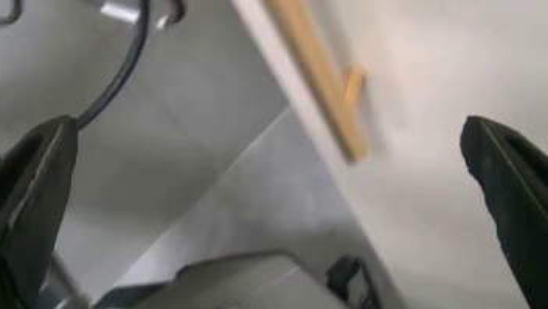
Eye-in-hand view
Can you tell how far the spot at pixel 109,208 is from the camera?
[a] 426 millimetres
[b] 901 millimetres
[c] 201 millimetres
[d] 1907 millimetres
b
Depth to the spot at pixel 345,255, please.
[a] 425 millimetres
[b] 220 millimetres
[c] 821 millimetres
c
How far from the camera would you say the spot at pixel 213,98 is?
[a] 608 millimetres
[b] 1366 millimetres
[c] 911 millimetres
c
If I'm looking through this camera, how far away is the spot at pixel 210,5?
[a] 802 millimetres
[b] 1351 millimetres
a
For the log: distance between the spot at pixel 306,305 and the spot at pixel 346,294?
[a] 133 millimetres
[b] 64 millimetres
b
